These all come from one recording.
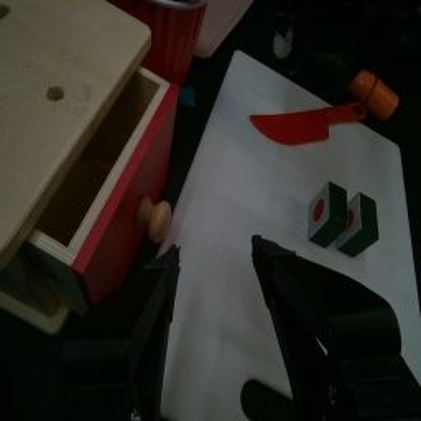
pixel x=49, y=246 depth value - 10.6 centimeters
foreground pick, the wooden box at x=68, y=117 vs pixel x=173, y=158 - The wooden box at x=68, y=117
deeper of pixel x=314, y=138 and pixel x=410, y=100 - Pixel x=410, y=100
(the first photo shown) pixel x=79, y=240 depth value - 10.9 centimeters
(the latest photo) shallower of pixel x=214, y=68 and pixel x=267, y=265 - Pixel x=267, y=265
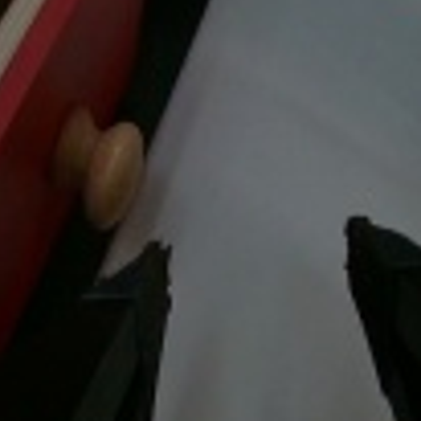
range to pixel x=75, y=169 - 15.8 centimeters
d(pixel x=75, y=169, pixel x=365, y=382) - 11.9 centimeters
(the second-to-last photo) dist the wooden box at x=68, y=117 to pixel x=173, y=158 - 14.4 centimeters
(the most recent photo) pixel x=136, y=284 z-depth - 12.1 centimeters
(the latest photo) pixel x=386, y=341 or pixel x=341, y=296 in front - Pixel x=386, y=341
